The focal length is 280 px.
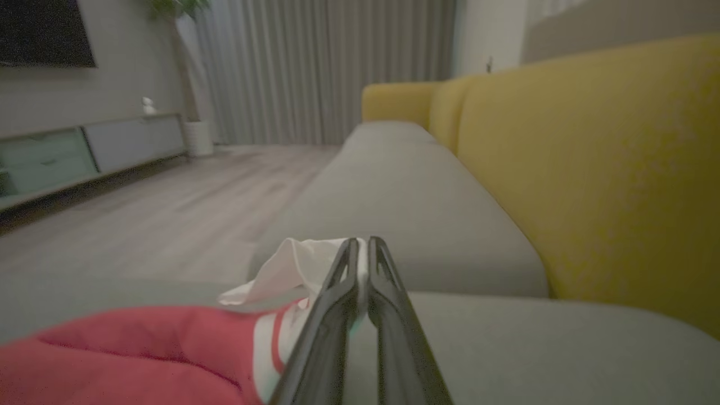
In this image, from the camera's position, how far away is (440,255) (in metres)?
0.477

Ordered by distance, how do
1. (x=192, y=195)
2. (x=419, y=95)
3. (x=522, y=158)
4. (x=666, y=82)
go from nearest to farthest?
1. (x=666, y=82)
2. (x=522, y=158)
3. (x=192, y=195)
4. (x=419, y=95)

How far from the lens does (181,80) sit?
272.9cm

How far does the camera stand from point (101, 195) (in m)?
1.894

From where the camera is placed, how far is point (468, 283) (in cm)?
46.4

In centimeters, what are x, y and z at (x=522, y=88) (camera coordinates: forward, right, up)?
(69.5, 41.1, 34.8)

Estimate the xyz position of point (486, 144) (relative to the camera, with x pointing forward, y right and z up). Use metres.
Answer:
(0.930, 0.424, 0.272)

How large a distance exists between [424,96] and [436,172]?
1799 mm

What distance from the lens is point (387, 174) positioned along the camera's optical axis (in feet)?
2.738

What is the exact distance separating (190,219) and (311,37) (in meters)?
2.575

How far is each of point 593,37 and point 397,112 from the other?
1729 millimetres

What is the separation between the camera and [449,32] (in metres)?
2.845

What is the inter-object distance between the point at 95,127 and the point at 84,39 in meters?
0.753

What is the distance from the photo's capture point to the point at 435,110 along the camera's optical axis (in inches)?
79.63

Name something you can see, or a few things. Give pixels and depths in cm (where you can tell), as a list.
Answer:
- garment (129, 354)
- yellow backrest (590, 169): 43.0 cm

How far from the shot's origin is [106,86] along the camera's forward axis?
2102mm

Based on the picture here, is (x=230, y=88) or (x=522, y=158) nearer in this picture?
(x=522, y=158)

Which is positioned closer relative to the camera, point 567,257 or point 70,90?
point 567,257
